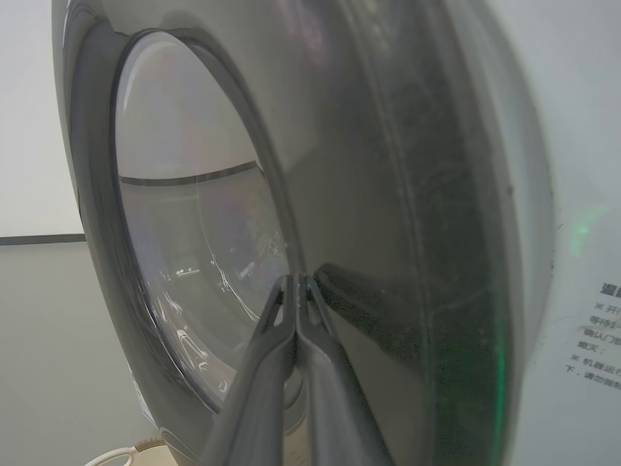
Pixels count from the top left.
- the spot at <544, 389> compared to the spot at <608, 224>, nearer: the spot at <608, 224>
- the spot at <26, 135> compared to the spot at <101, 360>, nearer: the spot at <101, 360>
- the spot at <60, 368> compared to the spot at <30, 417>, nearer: the spot at <30, 417>
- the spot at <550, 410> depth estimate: 134 mm
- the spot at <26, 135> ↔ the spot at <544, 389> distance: 1346 mm
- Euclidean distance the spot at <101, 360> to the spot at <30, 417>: 162 mm
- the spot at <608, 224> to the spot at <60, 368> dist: 912 mm
